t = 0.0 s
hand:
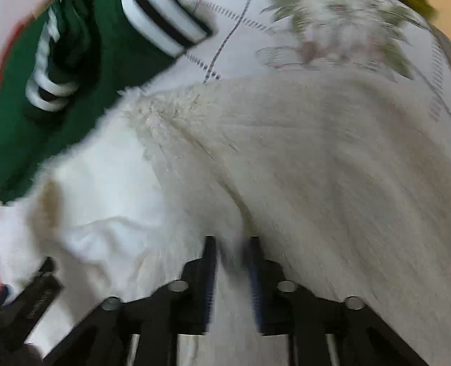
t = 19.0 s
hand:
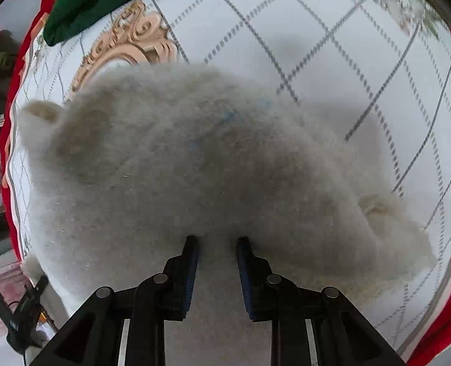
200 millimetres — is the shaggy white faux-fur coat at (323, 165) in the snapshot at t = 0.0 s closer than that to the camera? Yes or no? yes
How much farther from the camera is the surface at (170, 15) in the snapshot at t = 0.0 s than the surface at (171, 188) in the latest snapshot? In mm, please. 21 millimetres
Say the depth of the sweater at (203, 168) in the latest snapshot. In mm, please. 114 millimetres
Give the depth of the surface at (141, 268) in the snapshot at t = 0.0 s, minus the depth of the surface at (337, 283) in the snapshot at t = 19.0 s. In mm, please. 29 millimetres
